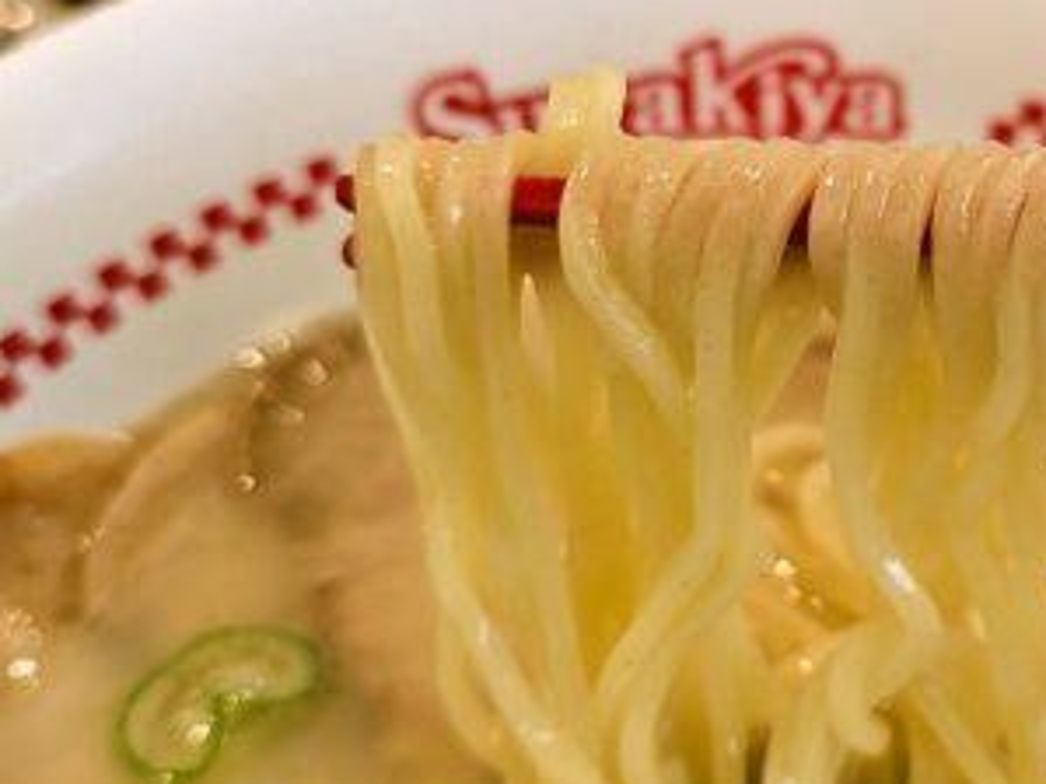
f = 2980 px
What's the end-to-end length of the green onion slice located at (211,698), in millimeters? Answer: 19 mm.
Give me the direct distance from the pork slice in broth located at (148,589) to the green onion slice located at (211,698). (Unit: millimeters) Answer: 12 mm.
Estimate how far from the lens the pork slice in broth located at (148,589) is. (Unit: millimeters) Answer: 260 mm.
